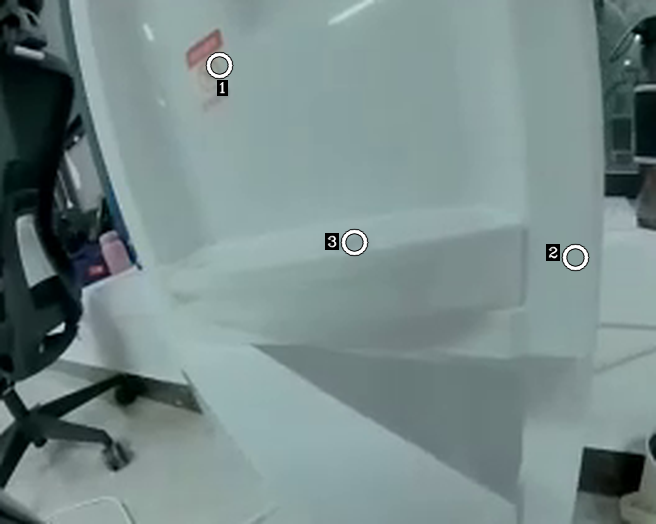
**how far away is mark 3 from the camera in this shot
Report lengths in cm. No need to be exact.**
Approx. 17 centimetres

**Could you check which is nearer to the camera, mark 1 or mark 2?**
Mark 2

